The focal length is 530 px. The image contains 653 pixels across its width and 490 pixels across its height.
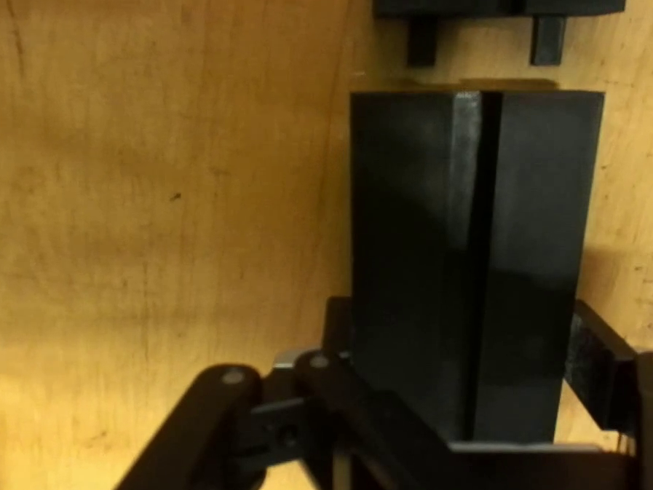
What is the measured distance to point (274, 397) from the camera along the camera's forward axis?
0.115 m

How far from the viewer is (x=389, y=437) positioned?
8.8 centimetres

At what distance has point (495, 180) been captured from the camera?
0.433 ft

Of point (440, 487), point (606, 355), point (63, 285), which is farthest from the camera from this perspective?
point (63, 285)

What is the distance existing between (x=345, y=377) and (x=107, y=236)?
3.79 inches

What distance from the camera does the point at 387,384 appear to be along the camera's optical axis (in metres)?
0.148

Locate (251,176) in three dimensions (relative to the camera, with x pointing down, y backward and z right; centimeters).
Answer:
(-2.1, -16.3, -2.2)

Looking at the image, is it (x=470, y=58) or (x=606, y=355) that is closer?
(x=606, y=355)

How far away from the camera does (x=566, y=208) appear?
13.3 centimetres

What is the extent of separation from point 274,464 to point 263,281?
6.8 cm

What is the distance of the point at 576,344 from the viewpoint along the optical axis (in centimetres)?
14.4

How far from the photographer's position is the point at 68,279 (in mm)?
175

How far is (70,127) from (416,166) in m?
0.101

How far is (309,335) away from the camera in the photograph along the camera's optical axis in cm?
17.9

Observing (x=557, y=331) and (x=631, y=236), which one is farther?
(x=631, y=236)

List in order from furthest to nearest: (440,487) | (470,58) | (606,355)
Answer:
1. (470,58)
2. (606,355)
3. (440,487)

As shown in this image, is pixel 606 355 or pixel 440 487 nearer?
pixel 440 487

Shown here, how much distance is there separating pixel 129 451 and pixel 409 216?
0.449 ft

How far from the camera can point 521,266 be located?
13.8cm

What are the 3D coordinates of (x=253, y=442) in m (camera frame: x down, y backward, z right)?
(0.041, -0.111, -0.015)

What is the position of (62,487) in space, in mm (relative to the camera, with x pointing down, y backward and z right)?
(89, -201, -96)

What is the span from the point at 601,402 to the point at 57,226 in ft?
0.533

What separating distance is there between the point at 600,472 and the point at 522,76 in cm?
10.9
